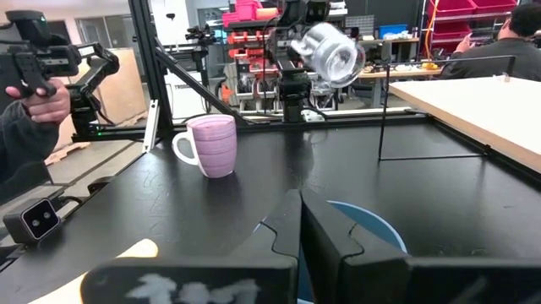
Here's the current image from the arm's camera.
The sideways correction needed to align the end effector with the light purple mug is 117 mm to the left.
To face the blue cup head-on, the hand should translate 52 mm to the right and 43 mm down.
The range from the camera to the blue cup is 166 mm.
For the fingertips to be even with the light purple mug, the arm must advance 364 mm.
